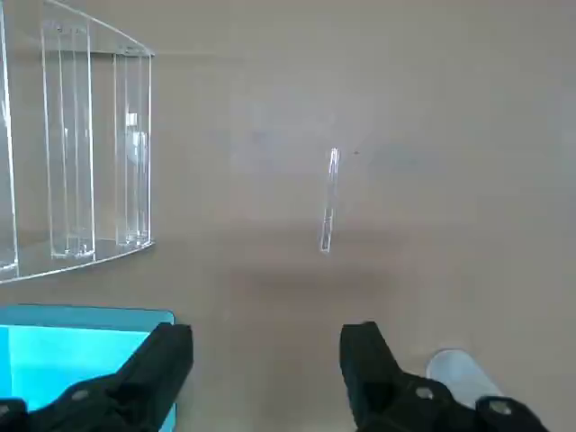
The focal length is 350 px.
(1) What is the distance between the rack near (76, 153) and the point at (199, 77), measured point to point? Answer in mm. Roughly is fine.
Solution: 243 mm.
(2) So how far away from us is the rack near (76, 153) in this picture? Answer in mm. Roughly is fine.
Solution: 577 mm.
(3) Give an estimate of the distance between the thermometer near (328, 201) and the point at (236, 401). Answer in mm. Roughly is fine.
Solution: 405 mm.
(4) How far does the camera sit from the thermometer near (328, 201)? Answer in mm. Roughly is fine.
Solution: 585 mm.
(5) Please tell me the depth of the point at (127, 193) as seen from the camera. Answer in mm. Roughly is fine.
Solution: 587 mm.
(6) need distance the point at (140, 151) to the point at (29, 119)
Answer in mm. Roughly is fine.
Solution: 192 mm.
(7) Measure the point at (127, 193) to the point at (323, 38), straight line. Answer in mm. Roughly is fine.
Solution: 411 mm.
